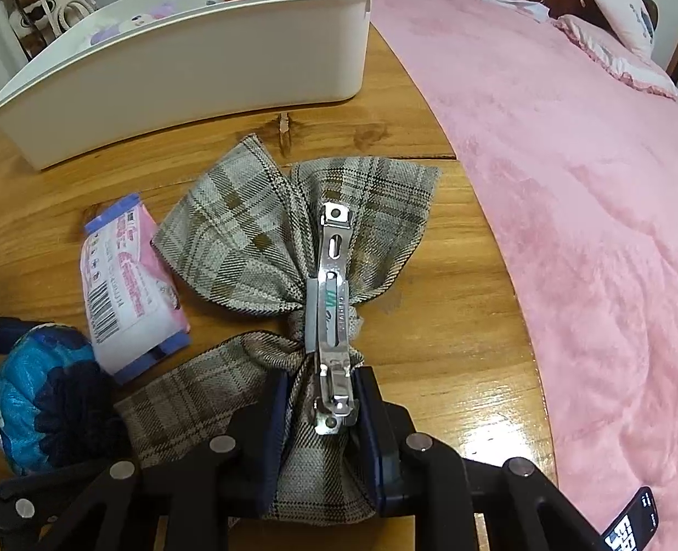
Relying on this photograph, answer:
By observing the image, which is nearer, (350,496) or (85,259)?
(350,496)

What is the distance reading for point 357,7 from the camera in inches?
5.77

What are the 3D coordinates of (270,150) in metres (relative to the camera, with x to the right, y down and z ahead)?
(-0.040, -0.075, 0.190)

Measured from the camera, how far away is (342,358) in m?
0.103

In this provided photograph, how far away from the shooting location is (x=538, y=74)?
0.513m

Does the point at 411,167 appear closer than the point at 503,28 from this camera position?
Yes

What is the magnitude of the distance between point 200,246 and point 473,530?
0.389ft

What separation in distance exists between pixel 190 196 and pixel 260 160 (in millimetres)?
31

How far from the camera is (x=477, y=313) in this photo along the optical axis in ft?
0.458

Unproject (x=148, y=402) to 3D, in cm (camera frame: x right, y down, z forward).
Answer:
(-7.1, 4.7, 10.6)

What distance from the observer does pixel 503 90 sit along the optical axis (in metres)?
0.454

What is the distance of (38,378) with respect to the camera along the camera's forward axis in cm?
8.2

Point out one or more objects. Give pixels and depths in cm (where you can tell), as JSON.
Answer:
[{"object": "white bin", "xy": [207, 69], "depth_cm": 17.0}, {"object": "plaid bow hair clip", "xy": [294, 256], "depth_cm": 11.9}, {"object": "pink bed", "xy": [591, 179], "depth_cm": 37.1}, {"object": "phone", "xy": [632, 530]}]

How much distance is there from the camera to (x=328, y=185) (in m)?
0.123

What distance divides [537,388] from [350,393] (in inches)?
3.45

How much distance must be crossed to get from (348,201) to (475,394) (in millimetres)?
90

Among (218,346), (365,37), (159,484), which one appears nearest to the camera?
(159,484)

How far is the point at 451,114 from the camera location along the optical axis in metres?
0.402
